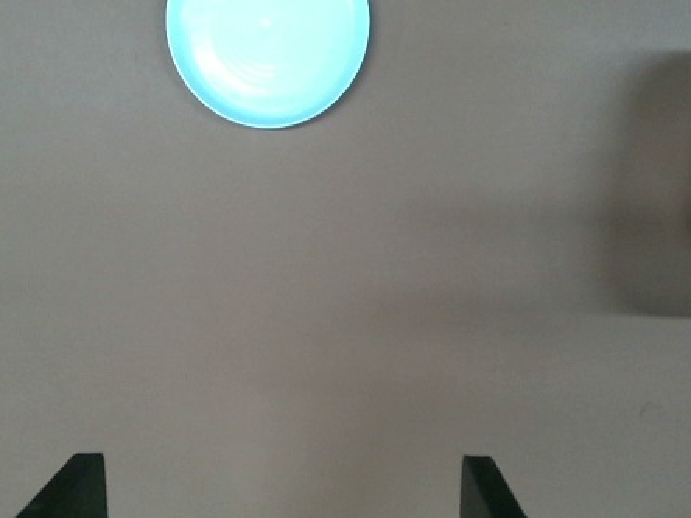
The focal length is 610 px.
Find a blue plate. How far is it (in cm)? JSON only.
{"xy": [270, 14], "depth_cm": 55.4}
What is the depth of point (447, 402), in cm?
63.7
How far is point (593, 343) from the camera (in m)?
0.618
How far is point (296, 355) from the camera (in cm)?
63.0
